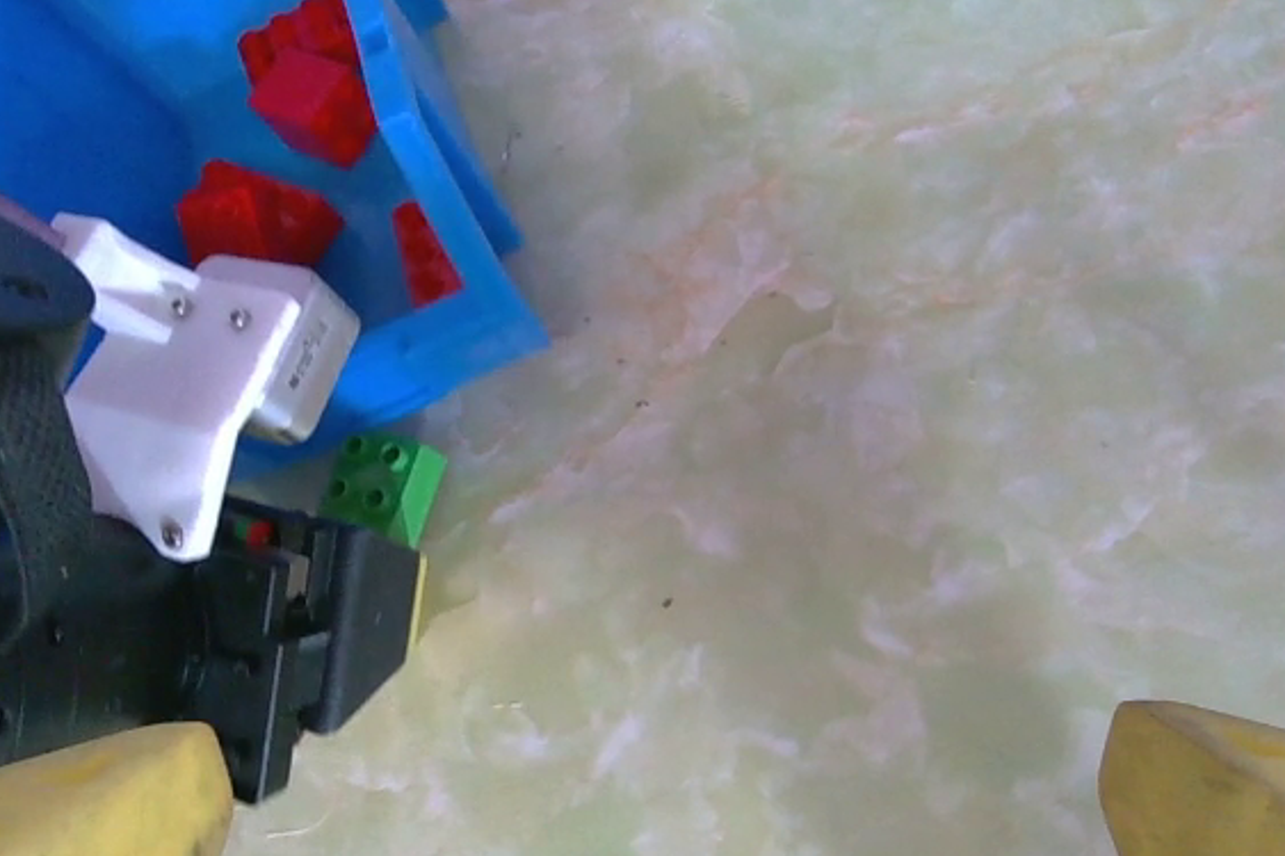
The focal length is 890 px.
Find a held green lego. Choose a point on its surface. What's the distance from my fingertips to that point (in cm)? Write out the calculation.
Where the fingertips would meet: pixel (662, 758), depth ≈ 9.3 cm
Held green lego: pixel (384, 482), depth ≈ 30.8 cm
Ahead = object depth - fingertip depth = 30.8 - 9.3 = 21.5 cm
Right of the fingertips ≈ -9.2 cm
Down from the fingertips ≈ -1.1 cm
Straight-line distance = √(ahead² + right² + down²) = √(21.5² + (-9.2)² + (-1.1)²) = 23.4 cm
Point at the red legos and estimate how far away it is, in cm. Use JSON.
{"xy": [302, 62], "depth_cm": 37.3}
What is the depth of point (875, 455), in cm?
29.6
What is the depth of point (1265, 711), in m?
0.245
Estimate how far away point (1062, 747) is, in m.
0.254
